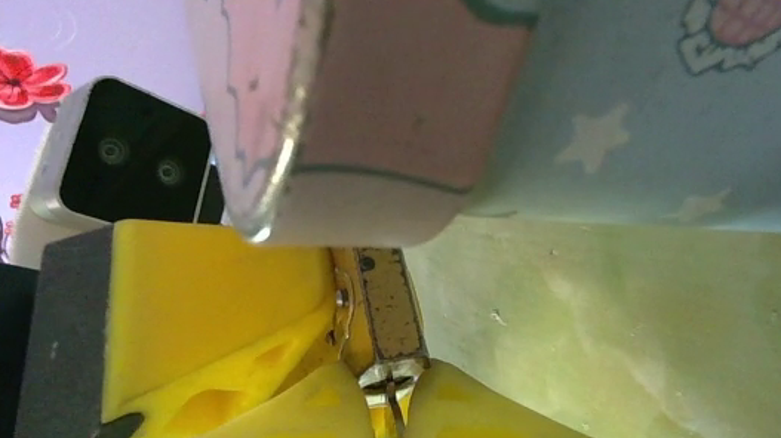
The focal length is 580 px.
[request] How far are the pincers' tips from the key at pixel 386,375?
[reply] 1.0 cm
